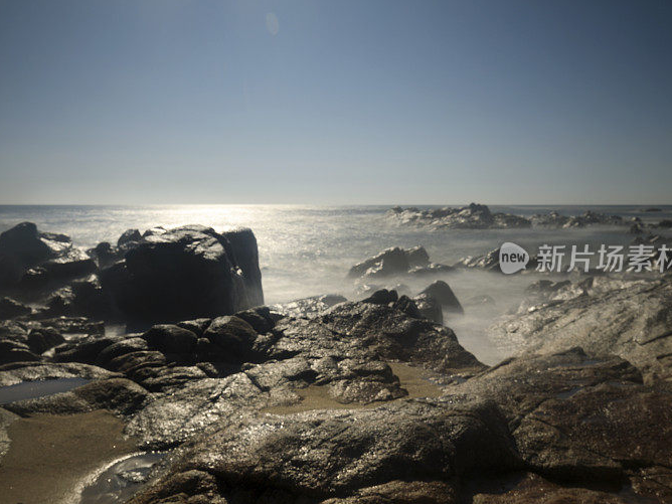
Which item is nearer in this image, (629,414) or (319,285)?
(629,414)

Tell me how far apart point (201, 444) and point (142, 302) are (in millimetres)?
8268

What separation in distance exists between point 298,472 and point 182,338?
459 centimetres

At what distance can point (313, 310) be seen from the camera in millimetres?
11412

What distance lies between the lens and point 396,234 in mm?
47925

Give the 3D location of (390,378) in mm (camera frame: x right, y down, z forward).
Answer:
(832, 1950, 5799)

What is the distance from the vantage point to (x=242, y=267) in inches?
510

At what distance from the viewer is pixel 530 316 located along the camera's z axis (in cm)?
964

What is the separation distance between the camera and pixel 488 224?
50.6m

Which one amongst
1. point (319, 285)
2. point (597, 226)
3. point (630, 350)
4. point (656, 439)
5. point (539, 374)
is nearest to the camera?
point (656, 439)

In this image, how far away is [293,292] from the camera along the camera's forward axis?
63.2ft

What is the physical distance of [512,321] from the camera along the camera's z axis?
10.1 m

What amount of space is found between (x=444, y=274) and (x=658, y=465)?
59.3 feet

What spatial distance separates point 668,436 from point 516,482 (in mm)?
1583

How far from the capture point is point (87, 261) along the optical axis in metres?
14.7

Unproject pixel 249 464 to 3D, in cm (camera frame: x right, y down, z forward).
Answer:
(-65, 160, 278)

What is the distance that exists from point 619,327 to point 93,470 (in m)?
7.92

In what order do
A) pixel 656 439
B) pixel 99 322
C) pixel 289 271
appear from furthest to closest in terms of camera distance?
pixel 289 271, pixel 99 322, pixel 656 439

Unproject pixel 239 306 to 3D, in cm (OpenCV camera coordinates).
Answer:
(-291, 165, 1123)

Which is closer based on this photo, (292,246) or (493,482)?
(493,482)

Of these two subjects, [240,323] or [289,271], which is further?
[289,271]

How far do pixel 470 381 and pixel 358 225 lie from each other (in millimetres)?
57878

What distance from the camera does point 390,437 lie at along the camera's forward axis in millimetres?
2918
